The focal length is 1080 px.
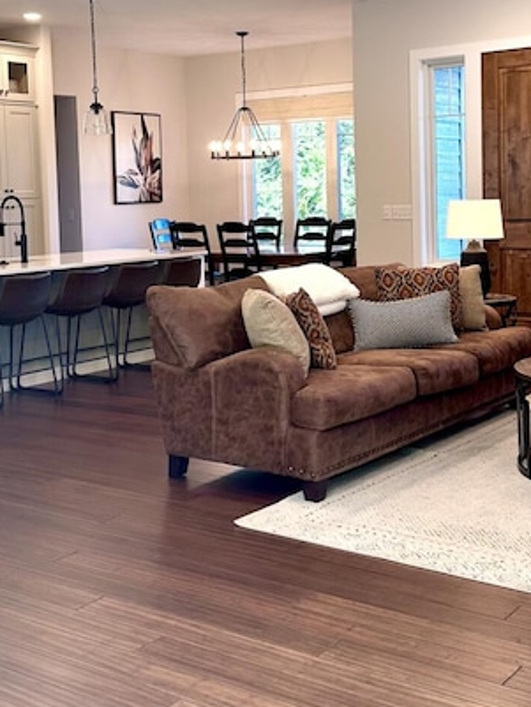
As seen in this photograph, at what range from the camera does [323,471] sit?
4662 millimetres

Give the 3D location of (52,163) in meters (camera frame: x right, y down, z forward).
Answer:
(-2.09, -1.87, 10.42)

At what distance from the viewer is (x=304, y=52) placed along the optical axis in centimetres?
1186

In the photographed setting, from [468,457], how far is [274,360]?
1.18 m

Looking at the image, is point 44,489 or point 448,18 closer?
point 44,489

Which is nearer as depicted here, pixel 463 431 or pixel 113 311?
pixel 463 431

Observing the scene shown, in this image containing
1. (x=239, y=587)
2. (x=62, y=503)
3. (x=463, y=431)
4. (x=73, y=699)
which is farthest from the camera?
(x=463, y=431)

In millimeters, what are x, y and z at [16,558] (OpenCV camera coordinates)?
(-920, 749, 4093)

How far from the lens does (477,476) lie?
4.95 meters

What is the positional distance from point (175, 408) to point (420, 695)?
2360mm

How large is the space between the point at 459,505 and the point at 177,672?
5.84ft

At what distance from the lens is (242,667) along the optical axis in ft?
10.3

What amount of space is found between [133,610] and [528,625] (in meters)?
1.24

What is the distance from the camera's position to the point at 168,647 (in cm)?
327

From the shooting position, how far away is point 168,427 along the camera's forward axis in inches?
201

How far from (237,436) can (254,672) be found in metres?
1.85

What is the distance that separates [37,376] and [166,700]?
5.10 m

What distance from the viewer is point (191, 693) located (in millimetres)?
2984

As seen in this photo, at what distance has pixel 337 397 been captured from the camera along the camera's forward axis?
4.65 metres

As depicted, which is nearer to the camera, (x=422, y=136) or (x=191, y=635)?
(x=191, y=635)

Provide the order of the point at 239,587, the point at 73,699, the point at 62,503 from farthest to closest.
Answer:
the point at 62,503
the point at 239,587
the point at 73,699

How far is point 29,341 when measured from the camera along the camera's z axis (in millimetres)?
7839

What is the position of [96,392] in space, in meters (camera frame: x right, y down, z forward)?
(-1.14, 0.25, 7.34)
